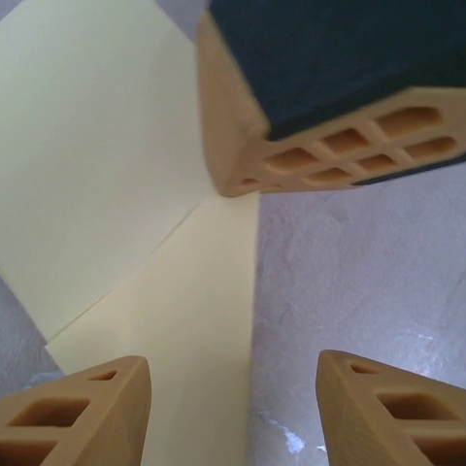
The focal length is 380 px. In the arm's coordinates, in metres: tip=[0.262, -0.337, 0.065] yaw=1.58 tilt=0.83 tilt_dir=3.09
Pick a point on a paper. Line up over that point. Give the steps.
Paper: at (183, 315)
Spot straight below the gripper: (220, 372)
Error right in the image ≈ -0.015 m
Error up in the image ≈ 0.020 m
Image right, in the arm's axes = (cos(yaw), sin(yaw)) = (cos(1.58), sin(1.58)) = (-0.009, 1.000)
Image up, in the arm's axes = (-sin(yaw), cos(yaw)) = (-1.000, -0.009)
Move = error right × image right + error up × image up = -0.015 × (-0.009, 1.000) + 0.020 × (-1.000, -0.009) = (-0.020, -0.015) m
New position = tip + move = (0.262, -0.337) + (-0.020, -0.015) = (0.242, -0.352) m
Distance to move = √((-0.020)² + (-0.015)²) = 0.025 m
Already lined up (within 0.02 m)? 0.025 ≥ 0.02, so no
